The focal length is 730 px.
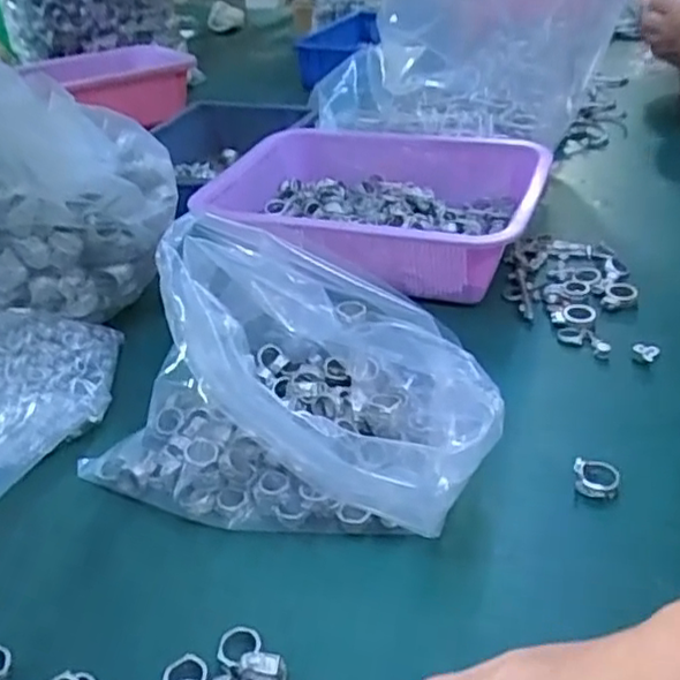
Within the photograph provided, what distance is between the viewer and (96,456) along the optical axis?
1.659 ft

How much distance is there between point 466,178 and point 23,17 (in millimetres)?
848

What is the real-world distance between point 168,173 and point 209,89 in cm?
71.9

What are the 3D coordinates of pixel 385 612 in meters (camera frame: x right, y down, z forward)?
(0.025, 0.149, 0.398)

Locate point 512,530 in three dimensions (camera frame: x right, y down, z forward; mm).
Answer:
(103, 114, 433)

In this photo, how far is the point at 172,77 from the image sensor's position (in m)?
1.018

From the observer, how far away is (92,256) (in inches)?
22.72

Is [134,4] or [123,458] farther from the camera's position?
[134,4]

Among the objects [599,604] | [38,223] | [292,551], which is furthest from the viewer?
[38,223]

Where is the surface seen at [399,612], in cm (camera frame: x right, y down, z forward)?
(3.2, 14.9, 39.7)

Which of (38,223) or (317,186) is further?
(317,186)

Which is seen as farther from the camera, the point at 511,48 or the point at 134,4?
the point at 134,4

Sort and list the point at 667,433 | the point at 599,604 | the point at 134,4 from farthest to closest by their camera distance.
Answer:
the point at 134,4 > the point at 667,433 > the point at 599,604

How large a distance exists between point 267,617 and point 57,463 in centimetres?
20.2

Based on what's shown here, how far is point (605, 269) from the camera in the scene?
2.108 feet

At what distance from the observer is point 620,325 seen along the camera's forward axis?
0.580 meters

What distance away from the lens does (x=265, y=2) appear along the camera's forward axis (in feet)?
5.515

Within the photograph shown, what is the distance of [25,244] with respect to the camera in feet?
1.784

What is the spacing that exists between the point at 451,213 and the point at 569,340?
0.647ft

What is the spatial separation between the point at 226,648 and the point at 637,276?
46.4 centimetres

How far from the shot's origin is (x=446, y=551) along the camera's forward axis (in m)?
0.422

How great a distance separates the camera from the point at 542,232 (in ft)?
2.331

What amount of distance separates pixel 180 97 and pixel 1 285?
1.910 ft
